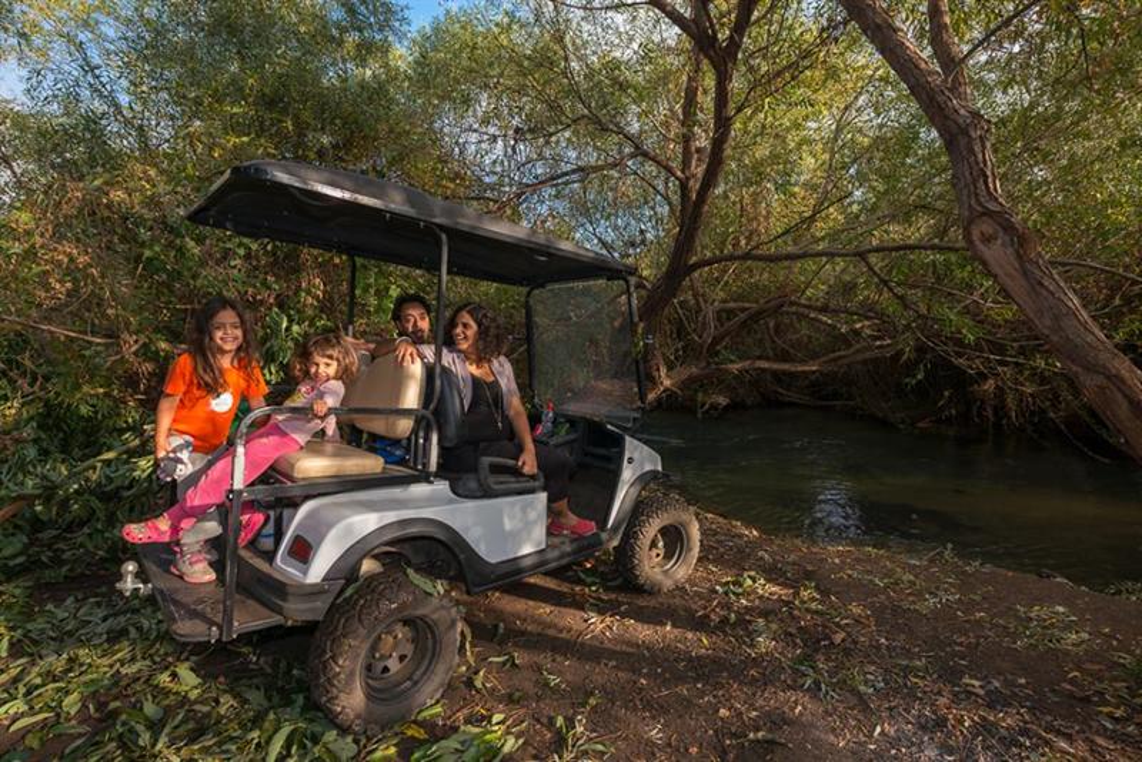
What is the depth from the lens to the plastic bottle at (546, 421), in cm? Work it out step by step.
Edge pixels: (550, 400), (538, 438)
Real span parallel to the image plane: about 24.5 cm
Span in pixels = sqrt((550 - 538)^2 + (438 - 400)^2) = 40 px
Focal length: about 580 px
Distance from the camera = focal length * real span / span in pixels = 580 * 24.5 / 40 = 355.2 cm
